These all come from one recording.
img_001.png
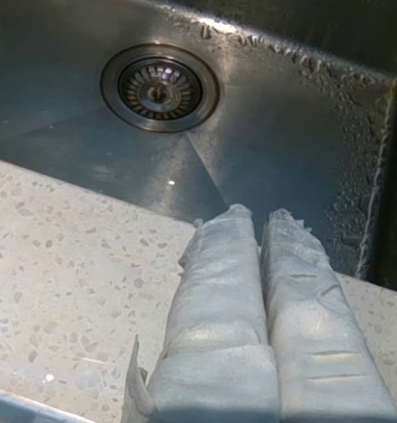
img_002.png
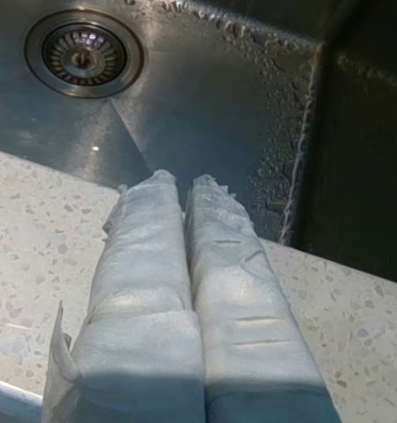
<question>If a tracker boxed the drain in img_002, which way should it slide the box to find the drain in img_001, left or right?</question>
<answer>right</answer>
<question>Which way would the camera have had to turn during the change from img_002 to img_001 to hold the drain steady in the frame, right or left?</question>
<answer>right</answer>
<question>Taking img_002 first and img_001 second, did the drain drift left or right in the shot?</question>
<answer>right</answer>
